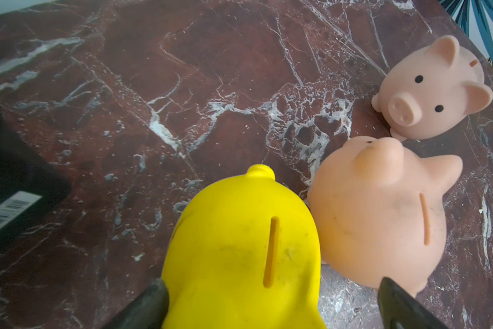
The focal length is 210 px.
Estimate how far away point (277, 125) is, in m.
0.248
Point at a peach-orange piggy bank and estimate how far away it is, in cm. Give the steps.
Position in the image: (377, 190)
Edges: (361, 284), (394, 139)
Size in the image = √((394 - 361)² + (284 - 139)²) = 149 px
Real size ≈ 10.5 cm
Depth = focal length × real size / size in the image = 210 × 10.5 / 149 = 14.8 cm
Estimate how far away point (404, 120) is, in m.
0.252
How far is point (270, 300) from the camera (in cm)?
9.6
